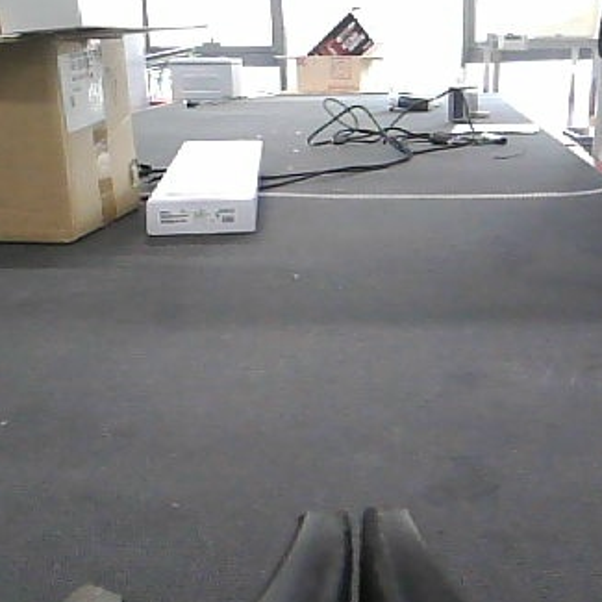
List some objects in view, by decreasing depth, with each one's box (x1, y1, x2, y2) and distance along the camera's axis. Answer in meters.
1. black cable: [139, 89, 496, 191], 2.376 m
2. flat white box: [146, 141, 263, 235], 1.268 m

